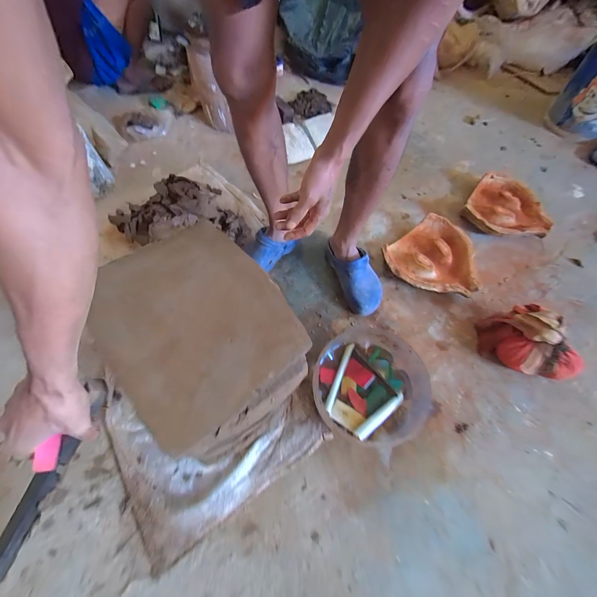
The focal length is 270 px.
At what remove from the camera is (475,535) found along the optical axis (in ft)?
1.78

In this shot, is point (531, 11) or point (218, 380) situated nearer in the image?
point (218, 380)

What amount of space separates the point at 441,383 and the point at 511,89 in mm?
1683

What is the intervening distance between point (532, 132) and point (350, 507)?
1541mm

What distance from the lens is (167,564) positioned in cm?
52.5

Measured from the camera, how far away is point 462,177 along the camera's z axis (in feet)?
3.38

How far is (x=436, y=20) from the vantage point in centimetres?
31.0

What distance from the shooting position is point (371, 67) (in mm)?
353

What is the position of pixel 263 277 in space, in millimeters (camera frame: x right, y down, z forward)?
(-59, -34, 456)

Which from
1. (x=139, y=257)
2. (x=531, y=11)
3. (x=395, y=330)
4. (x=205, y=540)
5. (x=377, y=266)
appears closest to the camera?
(x=139, y=257)

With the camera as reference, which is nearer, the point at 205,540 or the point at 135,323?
the point at 135,323

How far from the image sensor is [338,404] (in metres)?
0.64

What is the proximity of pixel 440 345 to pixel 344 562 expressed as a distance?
52.1cm

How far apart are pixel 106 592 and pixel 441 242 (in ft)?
3.70

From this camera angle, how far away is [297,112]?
3.838ft

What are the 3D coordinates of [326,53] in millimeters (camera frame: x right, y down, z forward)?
(133, -1151, 1280)

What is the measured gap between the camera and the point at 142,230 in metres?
0.72

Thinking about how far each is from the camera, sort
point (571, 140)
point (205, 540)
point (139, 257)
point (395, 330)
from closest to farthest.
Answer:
point (139, 257) < point (205, 540) < point (395, 330) < point (571, 140)

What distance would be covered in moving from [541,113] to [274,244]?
5.113 ft

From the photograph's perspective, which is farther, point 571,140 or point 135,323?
point 571,140

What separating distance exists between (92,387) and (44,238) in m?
0.23

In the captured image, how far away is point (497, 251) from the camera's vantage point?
92.2 centimetres

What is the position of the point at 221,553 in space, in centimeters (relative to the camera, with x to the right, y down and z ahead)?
(-15.1, 49.9, 53.3)
